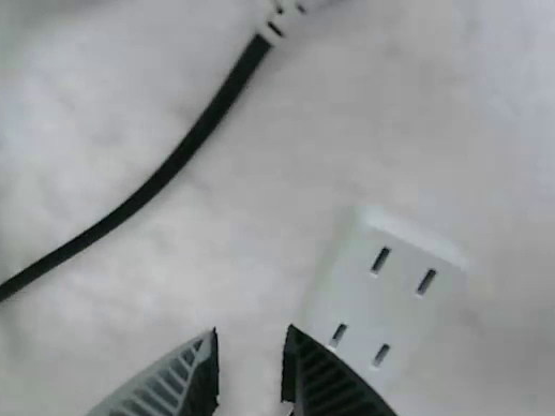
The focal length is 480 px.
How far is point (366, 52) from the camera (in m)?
0.123
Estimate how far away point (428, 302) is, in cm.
13.6
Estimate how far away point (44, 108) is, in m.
0.135
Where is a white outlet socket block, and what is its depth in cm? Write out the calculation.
Position in the image: (388, 281)
Edges: (322, 264), (434, 329)
Span in pixels = √((434 − 322)² + (329 − 264)²) = 129 px
Actual span ≈ 3.7 cm
Depth = focal length × actual span ÷ span in pixels = 480 × 3.7 ÷ 129 = 13.8 cm
